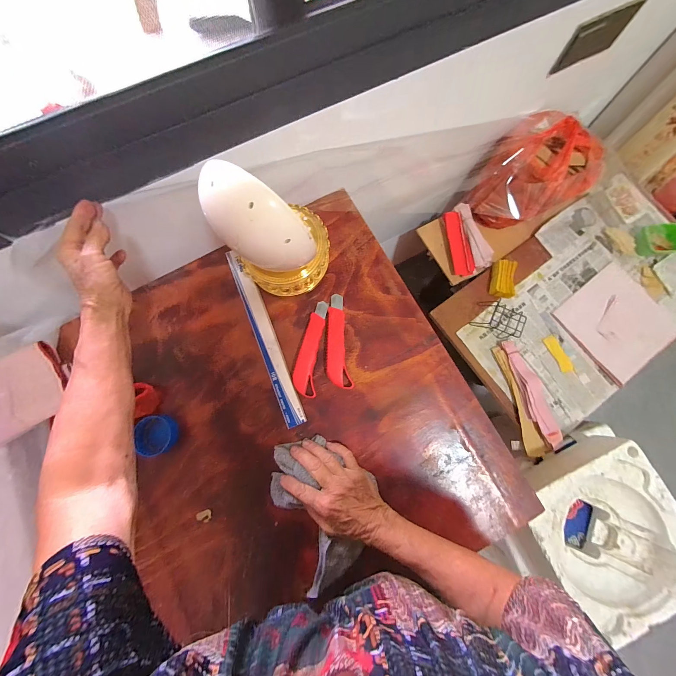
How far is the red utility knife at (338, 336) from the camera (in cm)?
45.3
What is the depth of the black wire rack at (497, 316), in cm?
79.1
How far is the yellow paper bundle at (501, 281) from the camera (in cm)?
82.1
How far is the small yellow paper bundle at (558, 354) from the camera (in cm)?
80.2
